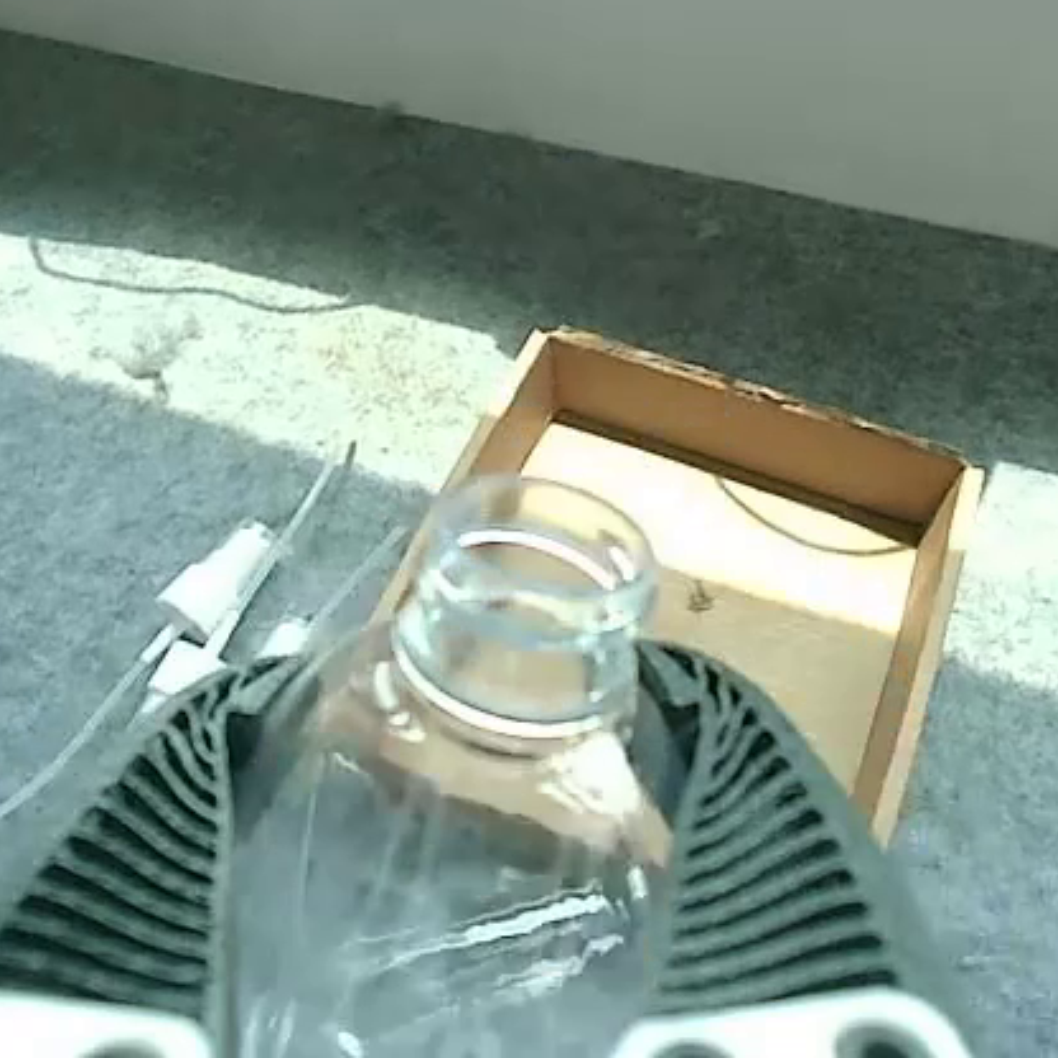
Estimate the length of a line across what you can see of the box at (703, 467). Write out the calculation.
Real span ≈ 16.6 cm
Opposite edges: (541, 334), (938, 660)
Apparent span = sqrt((938 - 541)^2 + (660 - 334)^2) = 514 px
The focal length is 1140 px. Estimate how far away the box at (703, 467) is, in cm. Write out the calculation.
Distance = focal length * real span / apparent span = 1140 * 16.6 / 514 = 36.8 cm
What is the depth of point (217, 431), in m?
0.43
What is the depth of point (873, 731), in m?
0.34
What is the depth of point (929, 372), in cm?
43.1
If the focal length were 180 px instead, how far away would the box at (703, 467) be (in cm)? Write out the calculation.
Distance = focal length * real span / apparent span = 180 * 16.6 / 514 = 5.8 cm
